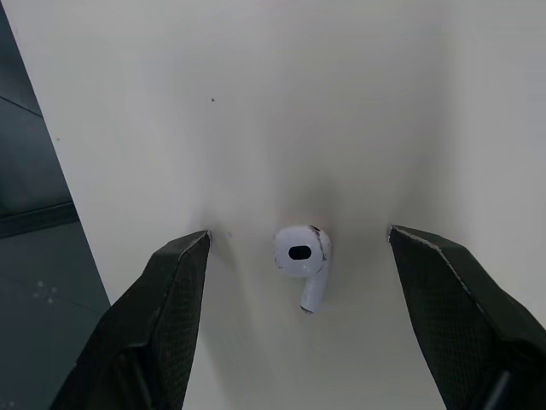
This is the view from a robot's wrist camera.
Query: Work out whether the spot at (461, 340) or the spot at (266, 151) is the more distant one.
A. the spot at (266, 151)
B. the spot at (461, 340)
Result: A
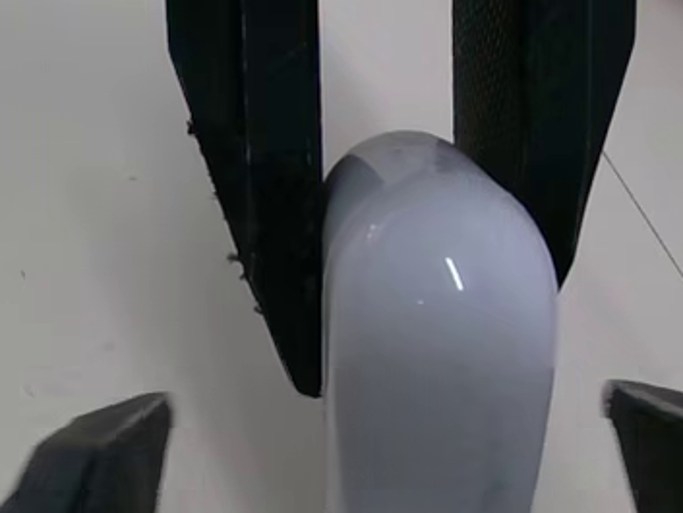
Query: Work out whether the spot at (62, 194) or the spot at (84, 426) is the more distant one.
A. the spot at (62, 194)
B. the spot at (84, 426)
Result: A
